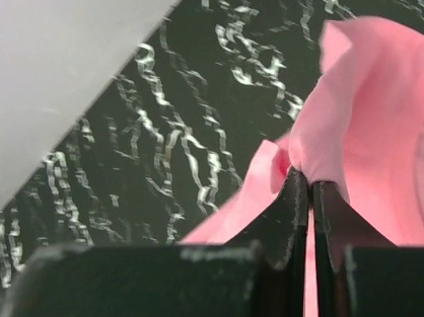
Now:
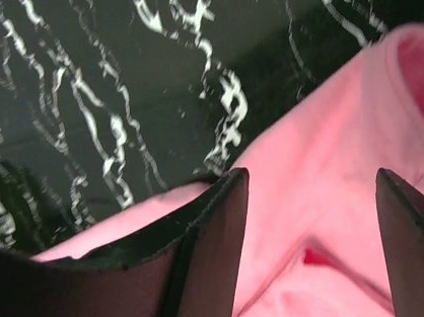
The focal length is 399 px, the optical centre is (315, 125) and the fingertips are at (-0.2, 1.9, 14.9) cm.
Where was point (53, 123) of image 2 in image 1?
[163, 174]
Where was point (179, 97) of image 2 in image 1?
[260, 122]
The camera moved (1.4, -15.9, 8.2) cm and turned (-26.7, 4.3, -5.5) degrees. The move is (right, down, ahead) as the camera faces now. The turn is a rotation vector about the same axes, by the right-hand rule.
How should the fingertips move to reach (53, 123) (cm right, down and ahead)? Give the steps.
Same point in image 1: (163, 174)
Lens distortion: small
Without the rotation = (163, 174) rotated by (26.7, -4.3, 5.5) degrees = (121, -38)
Parallax in y = -38 - 123 = -161 px
Pixels from centre = -38 - 125 = -163 px
Depth = (focal length * move down - pixels from centre * move ahead) / parallax = (399 * (-15.9) - (-163) * 8.2) / (-161) = (-6344.1 - (-1336.6)) / (-161) = -5007.5 / (-161) = 31.1 cm
Right of the camera: about -20.7 cm
Down from the camera: about -0.2 cm
From the fingertips = (right, down, depth) - fingertips = (-20.7, -0.2, 31.1) - (-0.2, 1.9, 14.9) = (-20.5, -2.1, 16.2) cm
If I closed now, would that point be between the fingertips? no
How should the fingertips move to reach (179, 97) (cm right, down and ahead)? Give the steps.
Same point in image 1: (260, 122)
Lens distortion: small
Without the rotation = (260, 122) rotated by (26.7, -4.3, 5.5) degrees = (230, -89)
Parallax in y = -89 - 97 = -186 px
Pixels from centre = -89 - 125 = -214 px
Depth = (focal length * move down - pixels from centre * move ahead) / parallax = (399 * (-15.9) - (-214) * 8.2) / (-186) = (-6344.1 - (-1754.8)) / (-186) = -4589.3 / (-186) = 24.7 cm
Right of the camera = (x - centre x) * depth / focal length = (179 - 315) * 24.7 / 399 = -8.4 cm
Down from the camera = (y - centre y) * depth / focal length = (97 - 125) * 24.7 / 399 = -1.7 cm
From the fingertips = (right, down, depth) - fingertips = (-8.4, -1.7, 24.7) - (-0.2, 1.9, 14.9) = (-8.2, -3.6, 9.8) cm
If I closed now, would that point be between the fingertips? no
